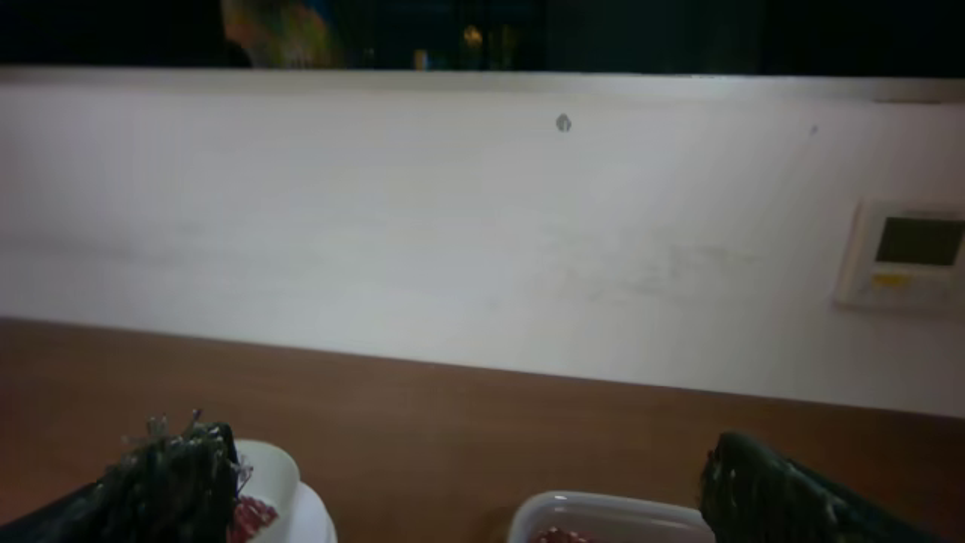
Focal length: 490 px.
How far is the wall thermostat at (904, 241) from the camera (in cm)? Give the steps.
Physical size ≈ 12.1 cm
Edge pixels: (899, 308), (907, 204)
Apparent size = √((907 − 899)² + (308 − 204)²) = 104 px
Distance from the camera = focal length × physical size ÷ apparent size = 490 × 12.1 ÷ 104 = 57.0 cm
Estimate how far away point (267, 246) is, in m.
0.701
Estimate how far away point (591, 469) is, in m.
0.493
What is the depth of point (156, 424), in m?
0.542
